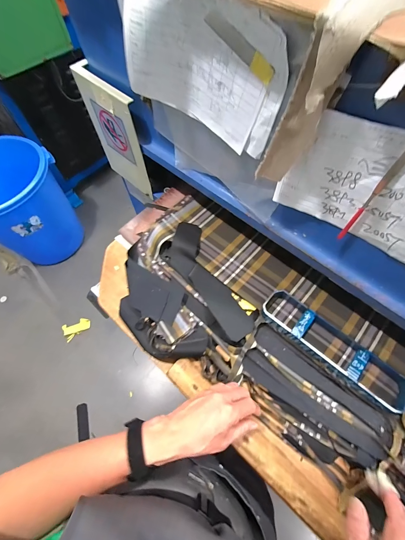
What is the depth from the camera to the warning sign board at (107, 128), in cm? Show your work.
Opposite edges: (86, 60), (142, 192)
Physical size across the view ~ 36.0 cm
Size in pixels = sqrt((142 - 86)**2 + (192 - 60)**2) = 143 px
Focal length ~ 250 px
Depth = focal length * physical size / size in pixels = 250 * 36.0 / 143 = 62.9 cm
